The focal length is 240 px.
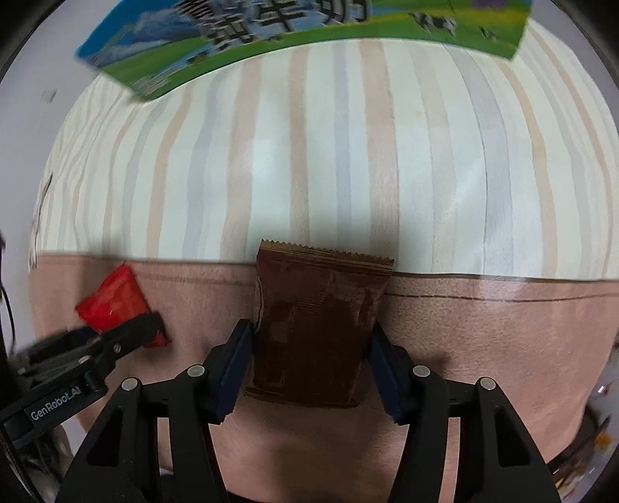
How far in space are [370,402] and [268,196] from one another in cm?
12.6

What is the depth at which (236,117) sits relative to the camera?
0.396ft

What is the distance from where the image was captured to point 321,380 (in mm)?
104

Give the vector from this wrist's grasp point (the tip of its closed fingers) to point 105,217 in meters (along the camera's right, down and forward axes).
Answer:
(-0.169, -0.073, 0.012)

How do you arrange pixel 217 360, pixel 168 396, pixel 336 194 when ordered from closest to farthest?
pixel 168 396 → pixel 217 360 → pixel 336 194

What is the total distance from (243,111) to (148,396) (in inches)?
5.98

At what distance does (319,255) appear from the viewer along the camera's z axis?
9.7 centimetres

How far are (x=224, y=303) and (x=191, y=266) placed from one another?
0.102 feet

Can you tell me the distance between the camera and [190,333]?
0.438 ft

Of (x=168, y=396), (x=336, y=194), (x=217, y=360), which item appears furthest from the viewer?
(x=336, y=194)

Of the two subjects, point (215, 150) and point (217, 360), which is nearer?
point (217, 360)

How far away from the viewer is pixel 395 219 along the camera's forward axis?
10.4cm

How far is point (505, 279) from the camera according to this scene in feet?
0.30

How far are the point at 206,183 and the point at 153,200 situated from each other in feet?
0.15

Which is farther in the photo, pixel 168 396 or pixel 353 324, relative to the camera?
pixel 353 324

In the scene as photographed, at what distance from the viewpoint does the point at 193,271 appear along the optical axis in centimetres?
13.1

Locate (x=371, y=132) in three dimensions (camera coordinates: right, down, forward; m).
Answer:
(0.032, -0.064, 0.104)

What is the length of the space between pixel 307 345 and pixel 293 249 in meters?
0.04

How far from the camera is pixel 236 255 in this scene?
4.88 inches

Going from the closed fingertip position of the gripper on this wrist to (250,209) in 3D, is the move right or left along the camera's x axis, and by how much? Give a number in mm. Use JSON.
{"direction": "left", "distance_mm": 31}

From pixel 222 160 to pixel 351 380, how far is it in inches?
5.37

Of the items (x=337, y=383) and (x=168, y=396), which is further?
(x=337, y=383)

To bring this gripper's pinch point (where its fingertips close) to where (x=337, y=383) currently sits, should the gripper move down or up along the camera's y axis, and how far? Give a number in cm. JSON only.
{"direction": "down", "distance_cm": 2.2}

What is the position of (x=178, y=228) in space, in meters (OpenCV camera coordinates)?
(-0.079, -0.020, 0.130)

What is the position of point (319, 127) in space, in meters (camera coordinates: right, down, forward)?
(0.006, -0.070, 0.111)

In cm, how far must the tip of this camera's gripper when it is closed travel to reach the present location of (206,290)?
6.3

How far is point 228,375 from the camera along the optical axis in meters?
0.08
